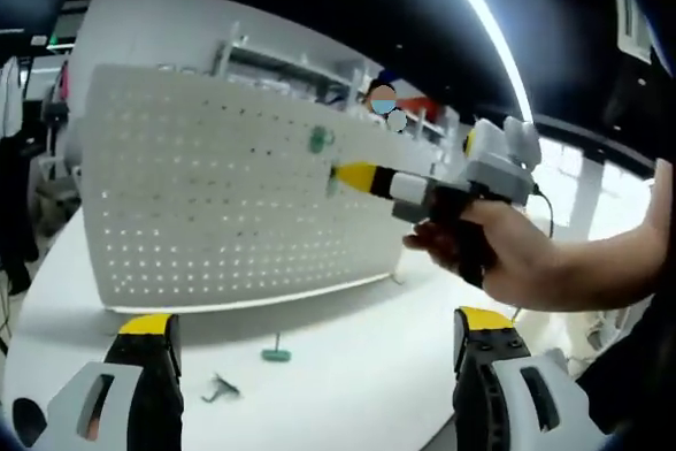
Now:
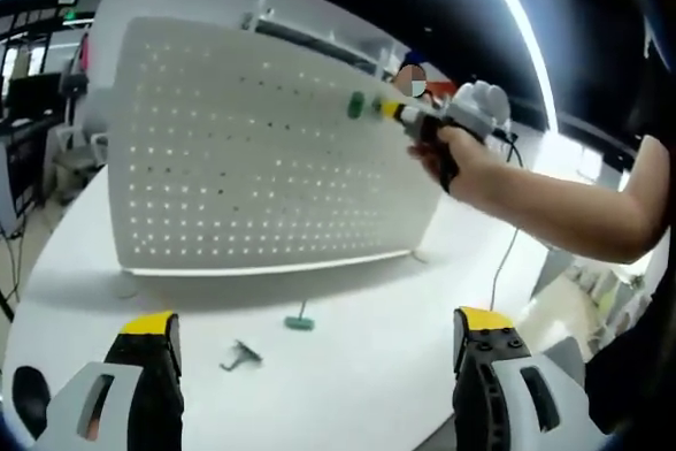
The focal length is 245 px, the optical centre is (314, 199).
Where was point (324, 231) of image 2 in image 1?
[298, 264]
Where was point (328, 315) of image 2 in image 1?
[304, 346]
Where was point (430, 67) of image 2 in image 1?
[403, 84]
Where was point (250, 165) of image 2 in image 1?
[217, 206]
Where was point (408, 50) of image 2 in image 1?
[382, 68]
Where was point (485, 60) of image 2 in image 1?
[457, 70]
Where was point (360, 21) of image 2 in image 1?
[333, 43]
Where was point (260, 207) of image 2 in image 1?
[231, 246]
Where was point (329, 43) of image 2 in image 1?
[301, 67]
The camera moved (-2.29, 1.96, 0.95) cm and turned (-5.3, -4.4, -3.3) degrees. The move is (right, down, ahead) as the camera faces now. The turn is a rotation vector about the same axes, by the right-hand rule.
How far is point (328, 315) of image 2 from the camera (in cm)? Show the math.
In image 1: (304, 346)
Lens distortion: too large to triangulate
Estimated depth ≈ 36.5 cm
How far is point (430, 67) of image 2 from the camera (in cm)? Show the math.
In image 1: (403, 84)
Lens distortion: too large to triangulate
Estimated depth ≈ 346.2 cm
